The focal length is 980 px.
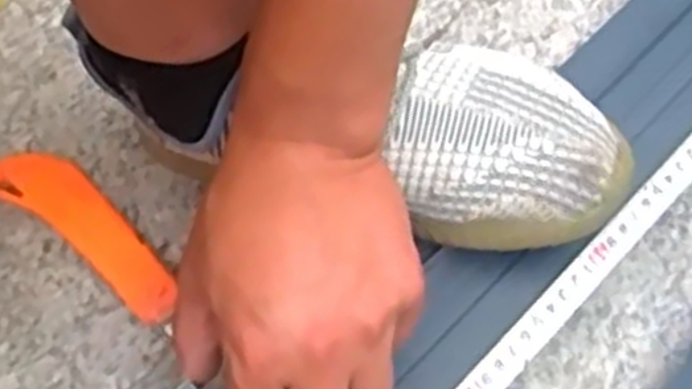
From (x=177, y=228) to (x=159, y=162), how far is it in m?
0.044

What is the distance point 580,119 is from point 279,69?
0.560 feet

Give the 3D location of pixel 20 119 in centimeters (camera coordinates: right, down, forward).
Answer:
(-20.2, -4.6, 60.9)

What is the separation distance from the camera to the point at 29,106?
612mm

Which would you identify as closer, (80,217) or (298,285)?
(298,285)

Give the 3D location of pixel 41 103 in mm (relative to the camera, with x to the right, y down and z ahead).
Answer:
(-190, -57, 611)

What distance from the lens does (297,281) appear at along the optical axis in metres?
0.400

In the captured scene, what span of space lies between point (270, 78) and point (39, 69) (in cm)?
28.7

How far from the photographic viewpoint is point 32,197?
1.878 ft

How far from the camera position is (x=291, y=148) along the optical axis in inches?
15.88

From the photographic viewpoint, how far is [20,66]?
2.041 ft

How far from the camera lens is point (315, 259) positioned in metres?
0.401

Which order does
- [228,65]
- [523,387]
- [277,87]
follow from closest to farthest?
1. [277,87]
2. [228,65]
3. [523,387]

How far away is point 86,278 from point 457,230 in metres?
0.223

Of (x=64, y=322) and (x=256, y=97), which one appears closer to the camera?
(x=256, y=97)

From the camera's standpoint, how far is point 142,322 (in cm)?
56.0

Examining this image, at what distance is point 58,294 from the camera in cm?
56.7

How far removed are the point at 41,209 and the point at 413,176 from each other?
230 millimetres

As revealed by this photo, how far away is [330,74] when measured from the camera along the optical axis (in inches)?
15.05

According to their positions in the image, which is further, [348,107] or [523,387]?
[523,387]

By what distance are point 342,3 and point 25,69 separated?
32.8 cm

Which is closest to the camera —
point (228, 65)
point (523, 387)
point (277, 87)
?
point (277, 87)

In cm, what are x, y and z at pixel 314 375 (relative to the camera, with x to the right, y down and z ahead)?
(-1.3, 7.3, 40.0)
